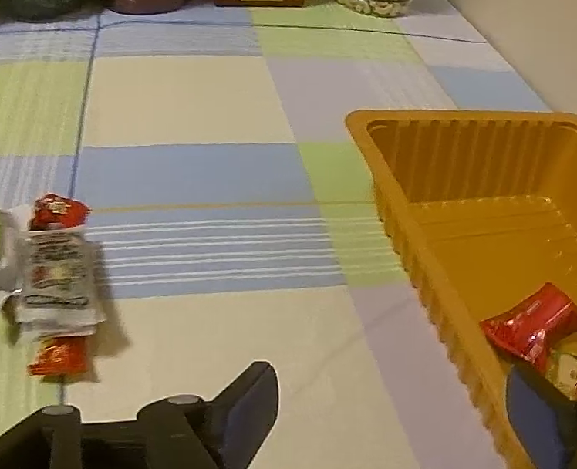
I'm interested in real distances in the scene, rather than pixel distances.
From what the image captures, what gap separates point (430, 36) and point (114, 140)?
1.304ft

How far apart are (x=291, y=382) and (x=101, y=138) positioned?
0.826 ft

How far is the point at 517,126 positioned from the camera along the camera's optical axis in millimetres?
401

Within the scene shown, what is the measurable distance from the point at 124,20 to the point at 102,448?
57.8cm

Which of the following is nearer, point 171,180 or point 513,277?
point 513,277

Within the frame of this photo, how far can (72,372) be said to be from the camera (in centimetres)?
28.2

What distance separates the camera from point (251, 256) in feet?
1.188

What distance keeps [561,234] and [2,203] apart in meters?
0.414

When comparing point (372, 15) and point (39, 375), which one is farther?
point (372, 15)

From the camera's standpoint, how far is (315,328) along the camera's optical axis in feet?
1.069

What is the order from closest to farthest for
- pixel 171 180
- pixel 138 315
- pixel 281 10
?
pixel 138 315 < pixel 171 180 < pixel 281 10

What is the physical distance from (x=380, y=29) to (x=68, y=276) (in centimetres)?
47.6

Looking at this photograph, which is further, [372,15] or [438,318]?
[372,15]

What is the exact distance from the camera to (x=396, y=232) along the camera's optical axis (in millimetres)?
355

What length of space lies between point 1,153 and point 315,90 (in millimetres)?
279

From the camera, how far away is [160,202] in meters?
0.388

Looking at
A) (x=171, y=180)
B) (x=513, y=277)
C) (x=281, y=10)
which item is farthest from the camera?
(x=281, y=10)

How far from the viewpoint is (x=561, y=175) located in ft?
1.399

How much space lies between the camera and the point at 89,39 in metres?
0.542

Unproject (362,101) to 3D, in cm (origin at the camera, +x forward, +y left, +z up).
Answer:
(51.1, -6.5, 12.1)

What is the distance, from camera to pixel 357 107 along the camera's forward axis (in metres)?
0.504

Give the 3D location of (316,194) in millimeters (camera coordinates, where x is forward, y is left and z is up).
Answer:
(412, -20, 29)

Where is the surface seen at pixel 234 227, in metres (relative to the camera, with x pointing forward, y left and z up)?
(0.378, 0.036, 0.004)
